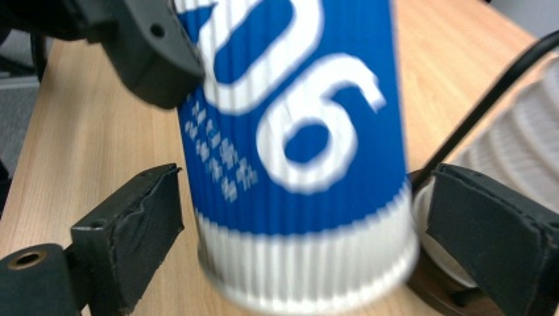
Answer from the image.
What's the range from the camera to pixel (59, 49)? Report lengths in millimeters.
268 mm

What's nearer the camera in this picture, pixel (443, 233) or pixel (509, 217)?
Pixel (509, 217)

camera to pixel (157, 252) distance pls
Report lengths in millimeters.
87 mm

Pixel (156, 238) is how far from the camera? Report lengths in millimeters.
86 mm

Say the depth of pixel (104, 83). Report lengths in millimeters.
247 mm

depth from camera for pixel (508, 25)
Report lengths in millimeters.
415 mm

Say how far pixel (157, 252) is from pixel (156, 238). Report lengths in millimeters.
4 mm

